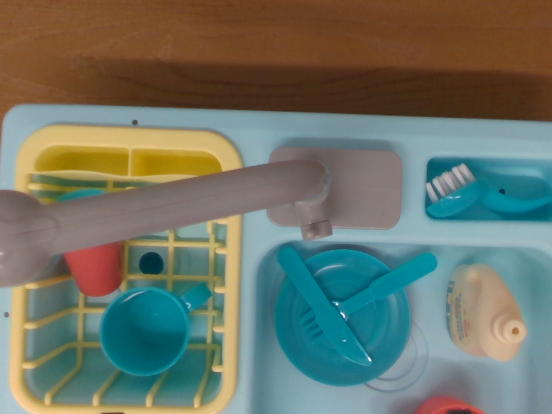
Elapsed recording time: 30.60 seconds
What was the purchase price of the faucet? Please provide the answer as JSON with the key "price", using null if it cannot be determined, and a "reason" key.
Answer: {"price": null, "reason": "The purchase price cannot be determined from the photograph."}
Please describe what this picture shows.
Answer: The picture shows a light blue toy kitchen sink on a wooden surface, with a grey faucet, a yellow dish rack holding cups, a blue plate with cutlery, a brush, and a cream bottle.
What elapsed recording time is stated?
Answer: 30.60 seconds
Give me the range from the camera to the yellow dish rack @ 218,370. (in mm)
Answer: 382mm
What's the spatial distance between the blue cup @ 143,332 and the brush @ 463,192? (in mm)
Answer: 240mm
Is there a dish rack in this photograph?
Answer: Yes, a dish rack is present in the photograph.
Tell me how far into the scene the grey faucet @ 133,220 sits, measured from the camera. (in mm)
Answer: 210mm
